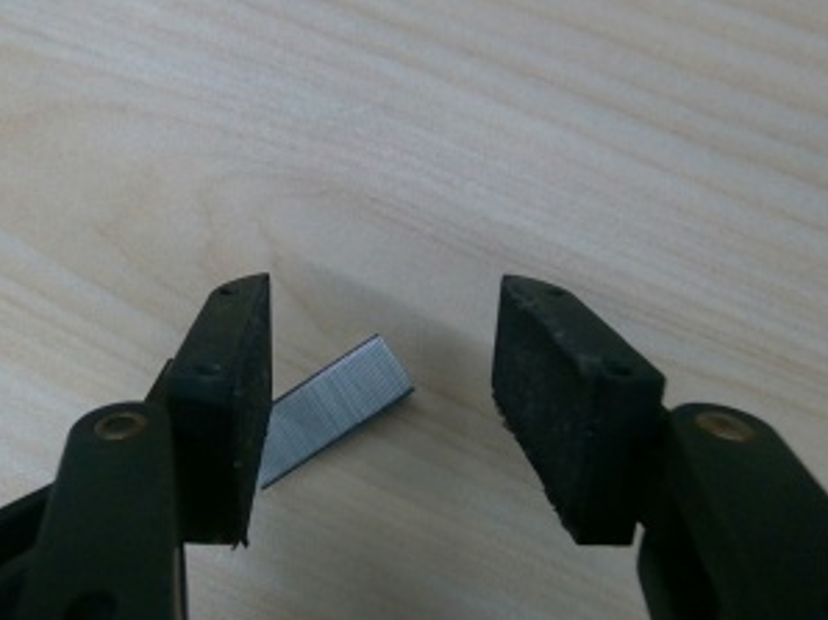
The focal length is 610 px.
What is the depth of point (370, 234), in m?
0.13
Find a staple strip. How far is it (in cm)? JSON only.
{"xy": [337, 412], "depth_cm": 11.2}
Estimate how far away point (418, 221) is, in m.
0.13
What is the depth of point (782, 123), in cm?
13.1
